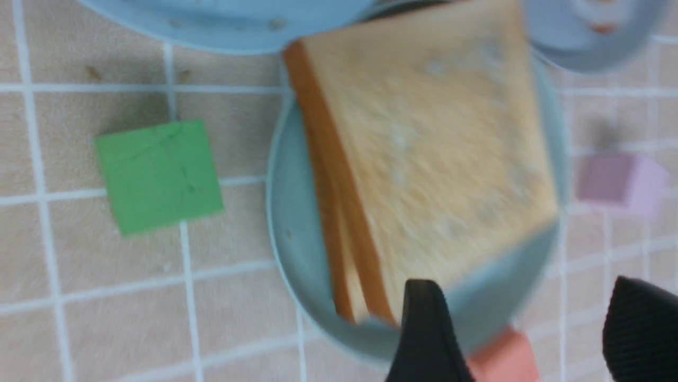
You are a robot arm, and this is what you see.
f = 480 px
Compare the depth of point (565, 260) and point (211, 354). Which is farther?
I think point (565, 260).
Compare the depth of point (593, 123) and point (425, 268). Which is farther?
I think point (593, 123).
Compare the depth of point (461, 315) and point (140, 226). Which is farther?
I think point (461, 315).
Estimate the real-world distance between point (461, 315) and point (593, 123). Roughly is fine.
It's about 7 inches.
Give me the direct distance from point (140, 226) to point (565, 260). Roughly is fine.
Roughly 11 inches.
